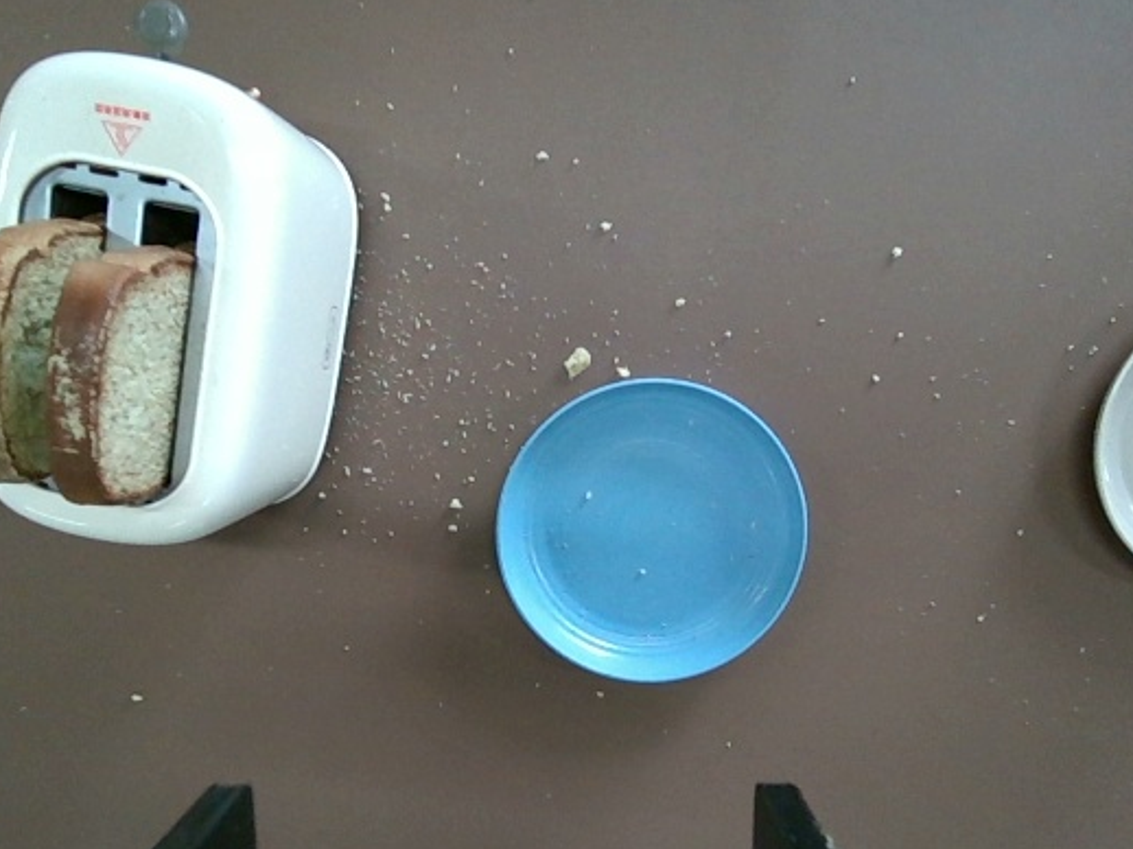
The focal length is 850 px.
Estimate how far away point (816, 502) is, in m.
0.558
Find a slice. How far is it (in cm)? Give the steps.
Location: (123, 309)
Endpoints: (99, 502), (127, 252)
Size in pixels = √((127 − 99)² + (502 − 252)²) = 252 px
Physical size ≈ 10.0 cm
Depth = focal length × physical size / size in pixels = 850 × 10.0 / 252 = 33.7 cm
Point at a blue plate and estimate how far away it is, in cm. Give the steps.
Location: (652, 504)
Endpoints: (497, 530), (806, 530)
Size in pixels = 806 − 497 = 309 px
Physical size ≈ 19.6 cm
Depth = focal length × physical size / size in pixels = 850 × 19.6 / 309 = 53.9 cm
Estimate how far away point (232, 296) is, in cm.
38.1
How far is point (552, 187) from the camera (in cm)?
52.5
